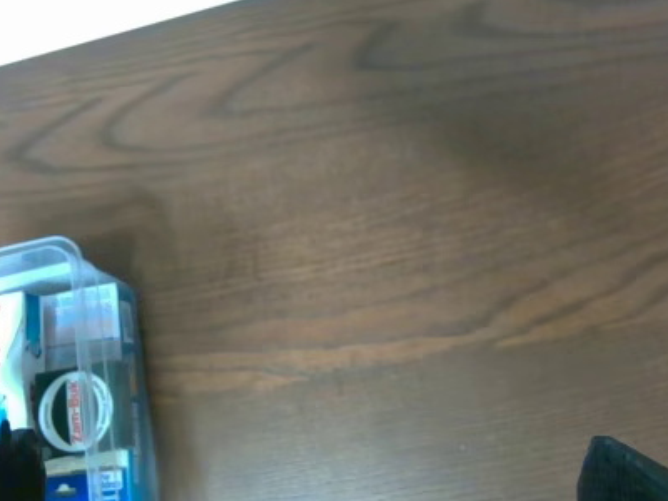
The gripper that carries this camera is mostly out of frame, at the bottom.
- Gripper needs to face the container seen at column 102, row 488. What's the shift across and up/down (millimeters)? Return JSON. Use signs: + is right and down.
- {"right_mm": -152, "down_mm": 230}
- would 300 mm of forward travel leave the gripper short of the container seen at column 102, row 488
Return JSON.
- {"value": false}
